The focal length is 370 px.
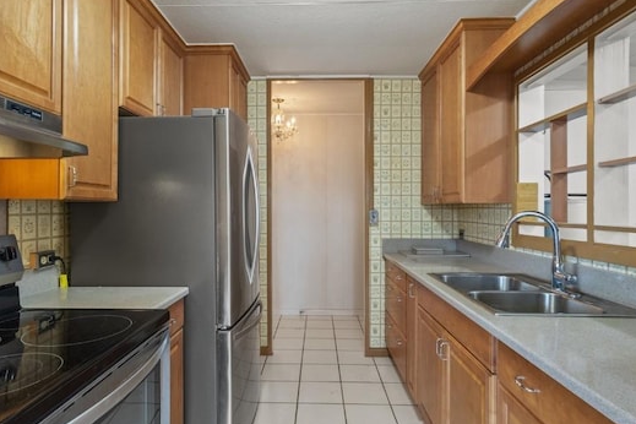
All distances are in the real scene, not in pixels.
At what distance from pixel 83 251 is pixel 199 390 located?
0.86 metres

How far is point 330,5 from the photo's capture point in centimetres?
203

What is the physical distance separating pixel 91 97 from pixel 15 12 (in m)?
0.40

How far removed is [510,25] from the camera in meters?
2.24

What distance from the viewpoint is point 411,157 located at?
3.24 m

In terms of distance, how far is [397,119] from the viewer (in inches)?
127

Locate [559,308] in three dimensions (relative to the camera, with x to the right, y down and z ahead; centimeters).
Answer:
(107, 43, 167)

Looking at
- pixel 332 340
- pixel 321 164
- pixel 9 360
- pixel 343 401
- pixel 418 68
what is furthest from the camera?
pixel 321 164

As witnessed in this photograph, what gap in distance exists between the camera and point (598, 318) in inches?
51.2

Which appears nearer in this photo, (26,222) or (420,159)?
(26,222)

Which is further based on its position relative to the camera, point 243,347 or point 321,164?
point 321,164

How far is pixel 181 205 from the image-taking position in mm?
1735

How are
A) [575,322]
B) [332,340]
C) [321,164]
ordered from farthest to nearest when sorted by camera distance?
[321,164] > [332,340] > [575,322]

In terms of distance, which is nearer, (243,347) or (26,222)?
(26,222)

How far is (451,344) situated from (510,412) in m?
0.47

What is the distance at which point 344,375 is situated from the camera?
2.83 meters

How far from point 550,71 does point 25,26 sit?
93.3 inches

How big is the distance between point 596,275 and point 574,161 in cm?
68

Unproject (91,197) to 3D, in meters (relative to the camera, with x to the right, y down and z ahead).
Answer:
(-0.95, -0.06, 1.51)

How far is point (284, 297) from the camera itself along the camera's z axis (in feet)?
14.6

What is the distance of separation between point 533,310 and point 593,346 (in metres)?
0.78

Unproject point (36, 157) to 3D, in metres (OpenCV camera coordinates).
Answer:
(-1.02, -0.20, 1.31)

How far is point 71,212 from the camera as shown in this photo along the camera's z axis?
1.75 meters
